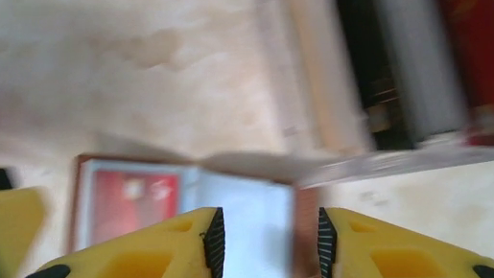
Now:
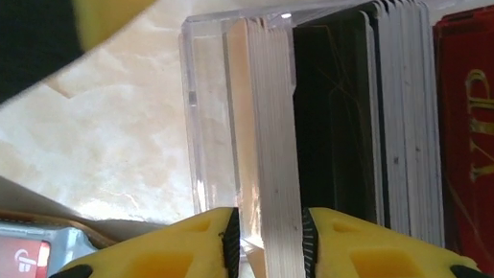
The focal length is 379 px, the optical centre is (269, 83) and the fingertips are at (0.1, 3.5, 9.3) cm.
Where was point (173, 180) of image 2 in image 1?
[262, 118]
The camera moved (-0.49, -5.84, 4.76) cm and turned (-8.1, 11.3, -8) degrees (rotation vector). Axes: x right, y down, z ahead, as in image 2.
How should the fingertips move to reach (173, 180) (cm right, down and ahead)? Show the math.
In image 1: (262, 118)
Lens distortion: small
Without the rotation = (262, 118) rotated by (8.1, -11.3, 8) degrees = (185, 58)
Shift in y = 58 − 180 = -122 px
Pixels from centre = 58 − 83 = -25 px
Depth = (focal length × move down − pixels from centre × move ahead) / shift = (379 × (-5.84) − (-25) × 4.76) / (-122) = (-2213.36 − (-119)) / (-122) = -2094.36 / (-122) = 17.2 cm
Right of the camera = (x − centre x) × depth / focal length = (173 − 269) × 17.2 / 379 = -4.4 cm
Down from the camera = (y − centre y) × depth / focal length = (180 − 83) × 17.2 / 379 = 4.4 cm
Offset = (right, down, depth) − fingertips = (-4.4, 4.4, 17.2) − (0.1, 3.5, 9.3) = (-4.5, 0.9, 7.9) cm
If I closed now, would that point be between the fingertips? no
